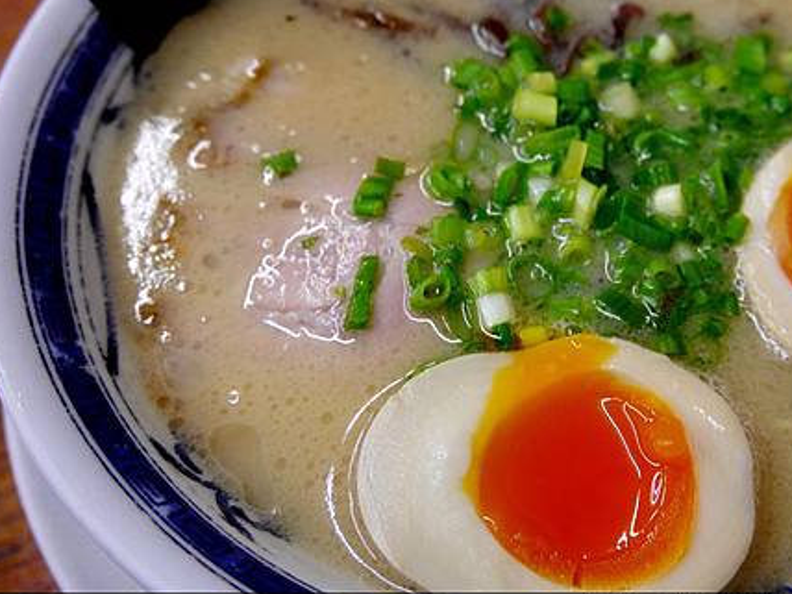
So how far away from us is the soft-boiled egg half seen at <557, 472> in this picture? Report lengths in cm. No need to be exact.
Approximately 22 cm.
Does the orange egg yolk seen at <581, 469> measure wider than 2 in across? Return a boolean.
False
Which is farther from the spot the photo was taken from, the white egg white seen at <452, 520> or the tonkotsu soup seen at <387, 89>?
The tonkotsu soup.
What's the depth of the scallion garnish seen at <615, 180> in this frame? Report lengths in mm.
Approximately 265 mm.
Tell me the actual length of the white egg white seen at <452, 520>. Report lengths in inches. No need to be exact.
Approximately 2 in.
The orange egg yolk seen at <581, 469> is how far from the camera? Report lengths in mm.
Approximately 219 mm.
